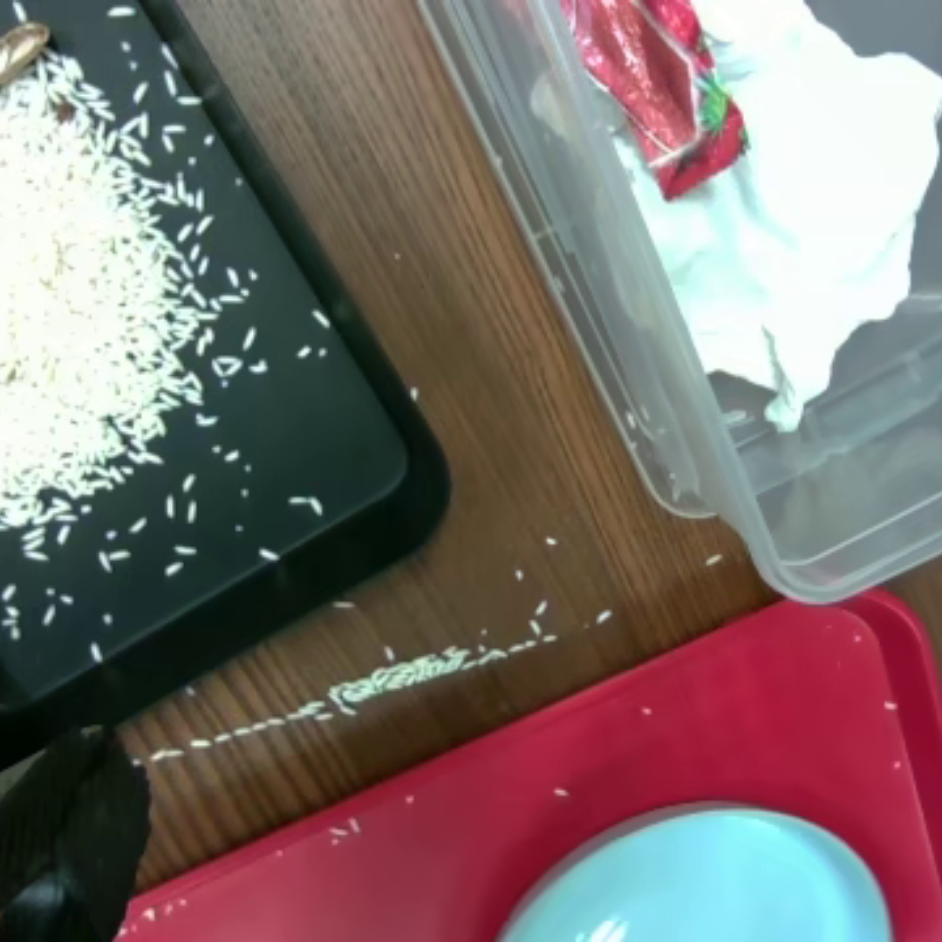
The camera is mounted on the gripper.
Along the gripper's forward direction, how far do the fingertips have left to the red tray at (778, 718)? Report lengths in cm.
20

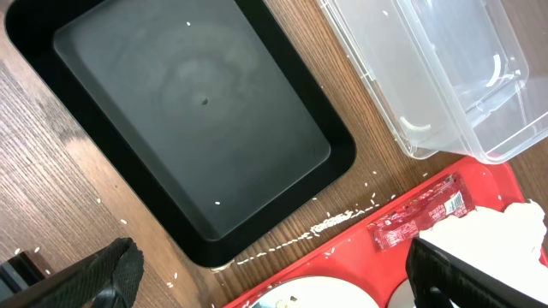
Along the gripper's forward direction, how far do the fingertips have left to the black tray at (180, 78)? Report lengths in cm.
21

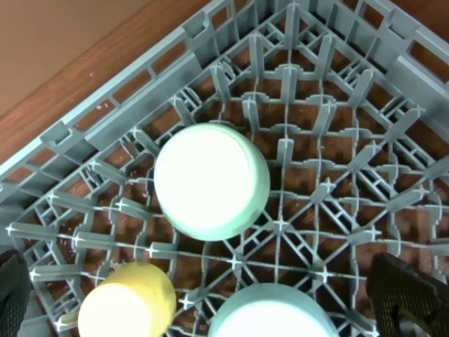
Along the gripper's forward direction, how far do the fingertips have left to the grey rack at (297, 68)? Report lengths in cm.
34

